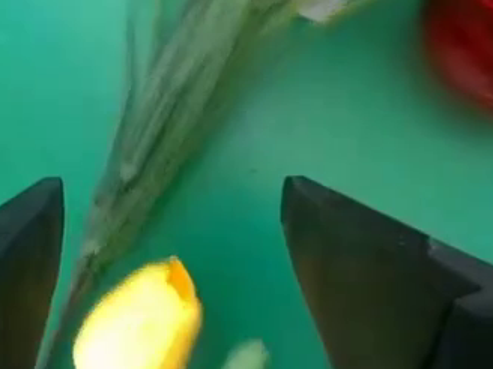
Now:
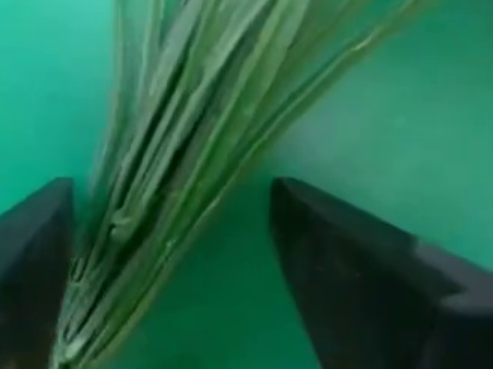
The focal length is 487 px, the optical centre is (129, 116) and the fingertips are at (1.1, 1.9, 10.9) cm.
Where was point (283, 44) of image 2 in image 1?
[219, 66]
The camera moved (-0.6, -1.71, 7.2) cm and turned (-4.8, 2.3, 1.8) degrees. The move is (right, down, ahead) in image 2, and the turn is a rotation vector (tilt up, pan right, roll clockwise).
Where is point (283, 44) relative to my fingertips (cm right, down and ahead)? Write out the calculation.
In image 1: (219, 66)
Lens distortion: small
Corrected for the turn = (219, 66) rotated by (4.8, -2.3, -1.8) degrees = (198, 22)
Disparity in x = 198 - 283 = -85 px
Pixels from centre = 198 - 129 = 69 px
Depth = (focal length · move right - pixels from centre · move ahead) / disparity = (487 · (-0.6) - 69 · 7.2) / (-85) = (-292.2 - 496.8) / (-85) = -789 / (-85) = 9.3 cm
Right of the camera = (x - centre x) · depth / focal length = (283 - 129) · 9.3 / 487 = 2.9 cm
Down from the camera = (y - centre y) · depth / focal length = (44 - 116) · 9.3 / 487 = -1.4 cm
From the fingertips = (right, down, depth) - fingertips = (2.9, -1.4, 9.3) - (1.1, 1.9, 10.9) = (1.8, -3.3, -1.6) cm
Between the fingers? no
